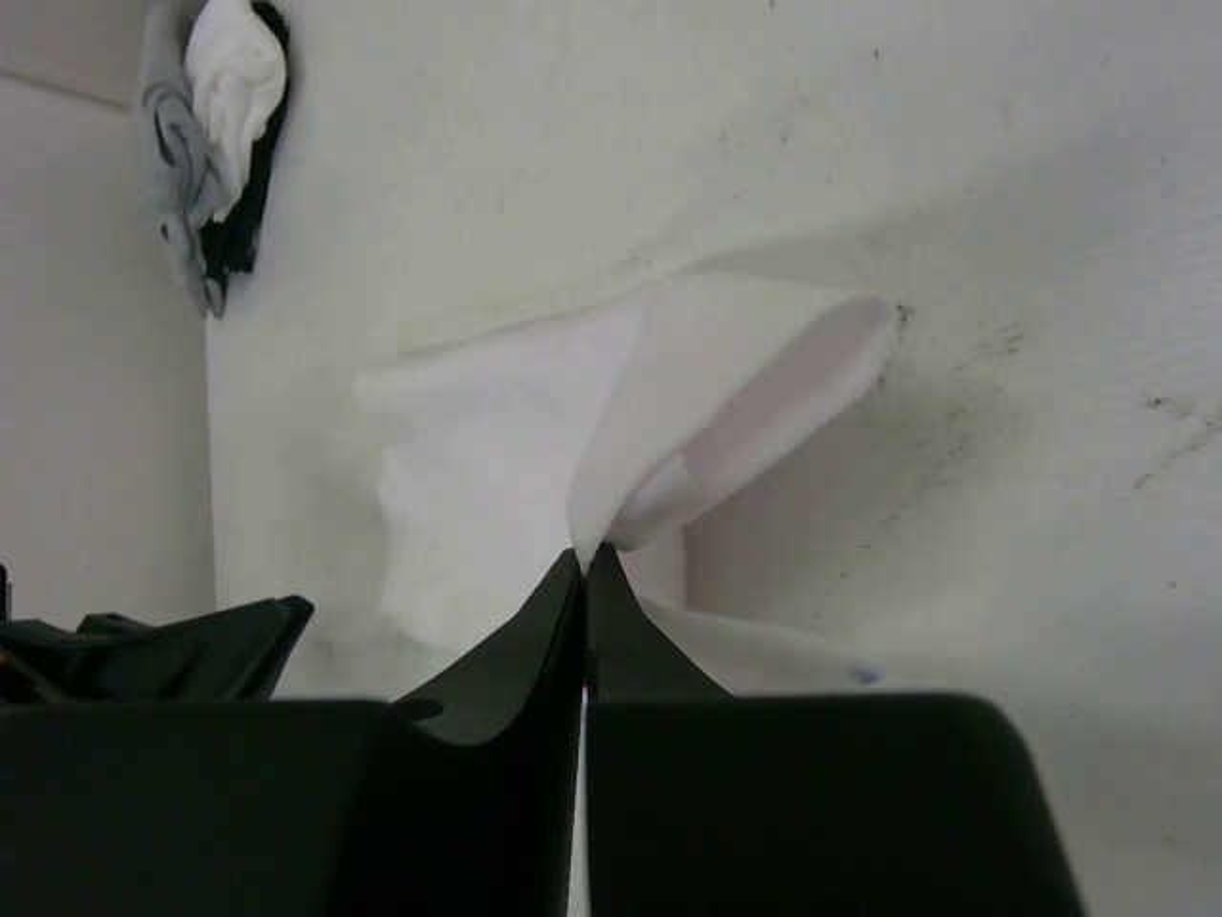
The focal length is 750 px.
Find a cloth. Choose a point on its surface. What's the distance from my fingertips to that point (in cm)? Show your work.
Where the fingertips would meet: at (589, 563), depth ≈ 14.9 cm
Cloth: at (235, 58), depth ≈ 54.6 cm
Ahead = object depth - fingertip depth = 54.6 - 14.9 = 39.7 cm
Right of the fingertips ≈ -27.3 cm
Down from the fingertips ≈ -31.8 cm
Straight-line distance = √(ahead² + right² + down²) = √(39.7² + (-27.3)² + (-31.8)²) = 57.7 cm
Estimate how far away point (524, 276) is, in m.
0.35
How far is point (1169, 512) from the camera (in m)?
0.17
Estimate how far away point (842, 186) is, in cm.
22.9
